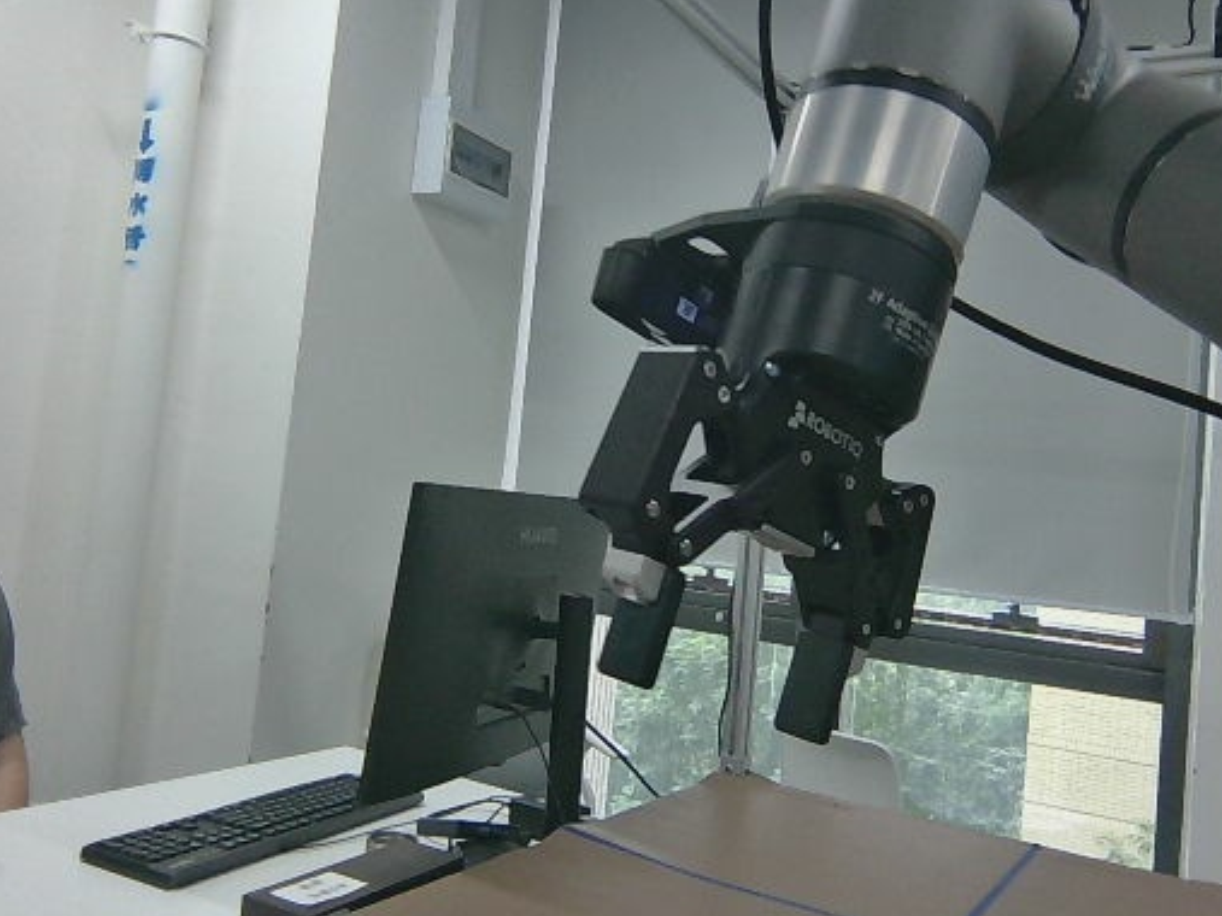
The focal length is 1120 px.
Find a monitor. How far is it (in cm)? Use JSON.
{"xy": [483, 673], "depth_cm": 125.7}
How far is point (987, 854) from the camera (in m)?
1.23
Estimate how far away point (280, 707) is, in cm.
246.9
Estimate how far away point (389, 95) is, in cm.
268.2
